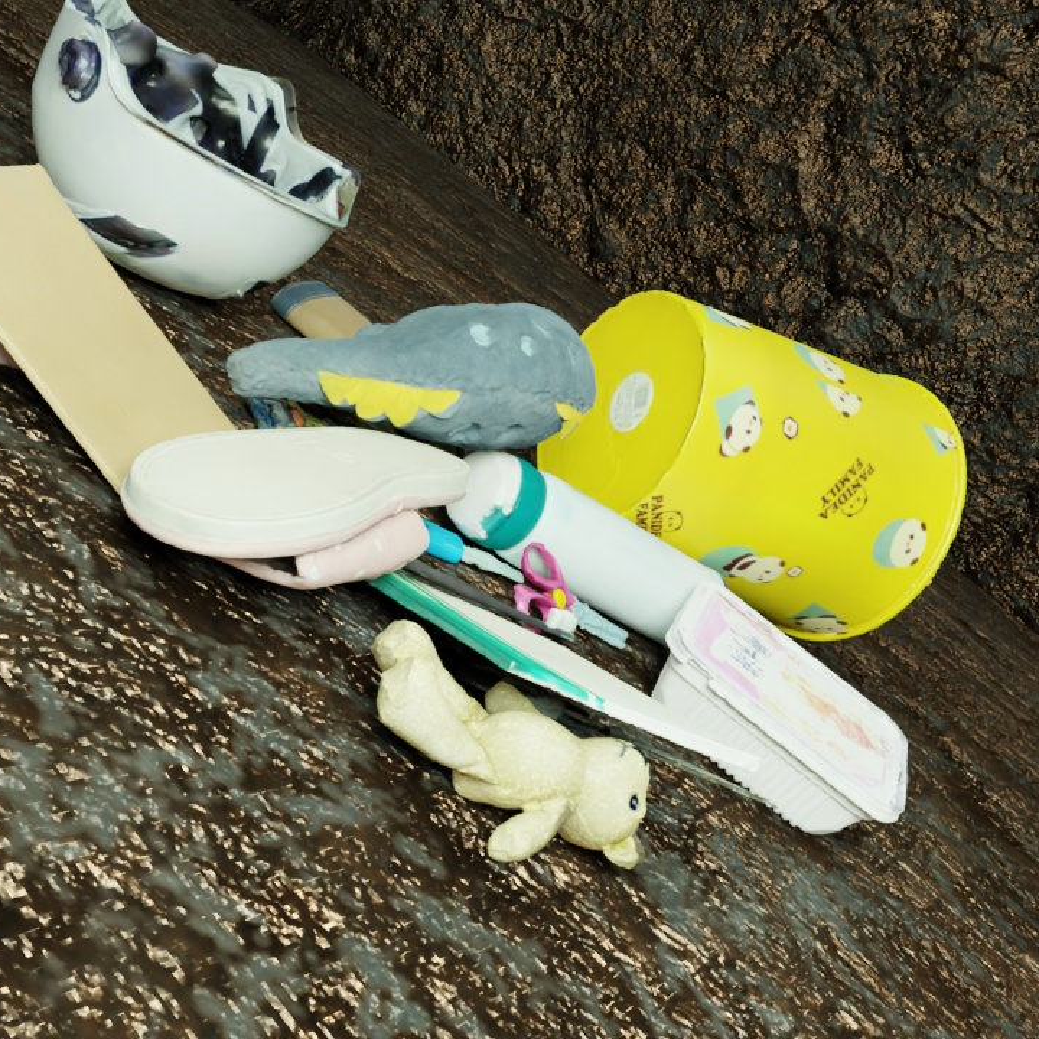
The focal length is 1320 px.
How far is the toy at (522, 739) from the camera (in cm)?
58.6
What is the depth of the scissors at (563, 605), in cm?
86.1
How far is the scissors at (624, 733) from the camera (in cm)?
65.2
